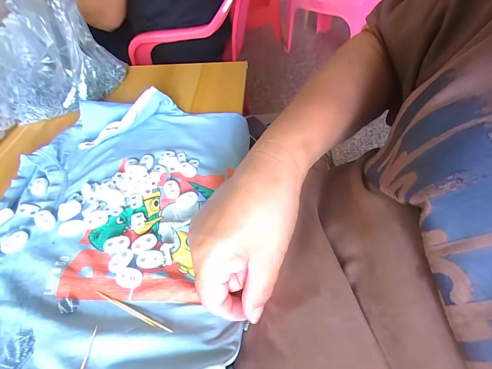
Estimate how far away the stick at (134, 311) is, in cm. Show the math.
Endpoints: (96, 291), (170, 332)
Actual size ≈ 6.5 cm
Apparent size = √((170 - 96)² + (332 - 291)²) = 85 px
Focal length ≈ 290 px
Depth = focal length · actual size / apparent size = 290 · 6.5 / 85 = 22.2 cm
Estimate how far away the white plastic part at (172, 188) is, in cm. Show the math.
Endpoints: (171, 179), (171, 199)
Actual size ≈ 2.0 cm
Apparent size = 199 - 179 = 20 px
Depth = focal length · actual size / apparent size = 290 · 2.0 / 20 = 29.0 cm
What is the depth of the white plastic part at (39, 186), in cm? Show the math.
Endpoints: (39, 177), (39, 196)
Actual size ≈ 2.0 cm
Apparent size = 196 - 177 = 19 px
Depth = focal length · actual size / apparent size = 290 · 2.0 / 19 = 30.5 cm
